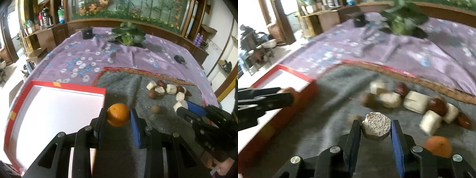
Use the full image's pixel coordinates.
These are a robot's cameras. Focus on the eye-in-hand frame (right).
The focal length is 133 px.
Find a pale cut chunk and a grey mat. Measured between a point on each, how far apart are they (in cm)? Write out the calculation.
Pale cut chunk: at (376, 127), depth ≈ 12.1 cm
Grey mat: at (469, 144), depth ≈ 13.3 cm
Gap in the image plane ≈ 13.1 cm
Depth gap = 13.3 − 12.1 = 1.2 cm
Straight-line distance = √(gap in the image plane² + depth gap²) = √(13.1² + 1.2²) = 13.2 cm
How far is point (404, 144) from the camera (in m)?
0.082
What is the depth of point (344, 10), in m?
1.324
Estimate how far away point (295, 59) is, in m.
0.411
